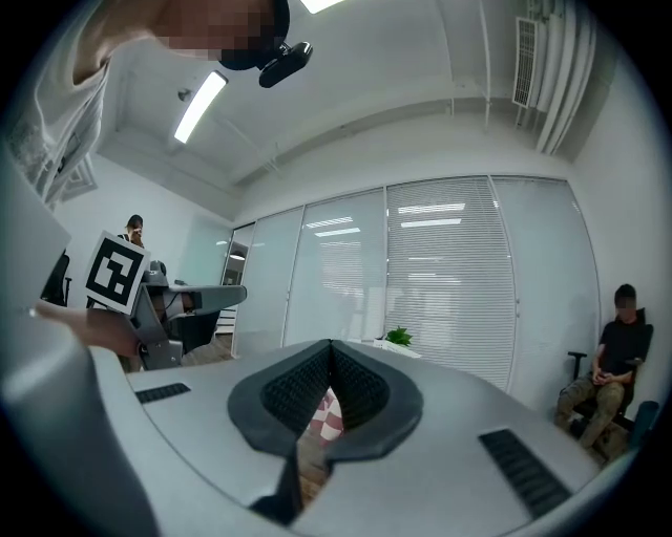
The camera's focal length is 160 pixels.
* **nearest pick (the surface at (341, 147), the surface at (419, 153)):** the surface at (419, 153)
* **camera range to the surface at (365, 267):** 1.5 metres
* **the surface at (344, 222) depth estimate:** 1.7 metres
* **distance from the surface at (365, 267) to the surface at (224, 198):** 3.5 metres
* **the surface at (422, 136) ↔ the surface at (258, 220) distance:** 2.8 metres
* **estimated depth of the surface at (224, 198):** 2.9 metres
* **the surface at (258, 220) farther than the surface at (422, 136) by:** 1.1 metres
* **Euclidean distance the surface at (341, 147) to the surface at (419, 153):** 1.2 metres
